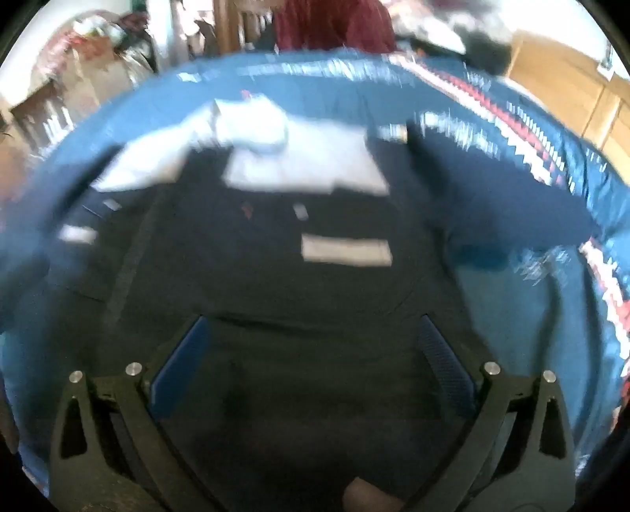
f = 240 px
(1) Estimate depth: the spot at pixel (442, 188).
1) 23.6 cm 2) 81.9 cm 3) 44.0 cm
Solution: 1) 23.6 cm
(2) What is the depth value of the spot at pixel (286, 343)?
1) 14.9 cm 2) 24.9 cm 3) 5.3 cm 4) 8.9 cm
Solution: 1) 14.9 cm
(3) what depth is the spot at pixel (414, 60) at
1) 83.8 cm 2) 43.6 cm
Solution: 1) 83.8 cm
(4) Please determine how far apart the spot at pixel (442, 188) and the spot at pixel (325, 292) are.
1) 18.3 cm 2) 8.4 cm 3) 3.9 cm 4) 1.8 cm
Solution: 1) 18.3 cm
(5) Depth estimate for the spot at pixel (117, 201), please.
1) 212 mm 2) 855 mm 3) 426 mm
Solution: 1) 212 mm
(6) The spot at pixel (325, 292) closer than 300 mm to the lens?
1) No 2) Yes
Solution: 2) Yes
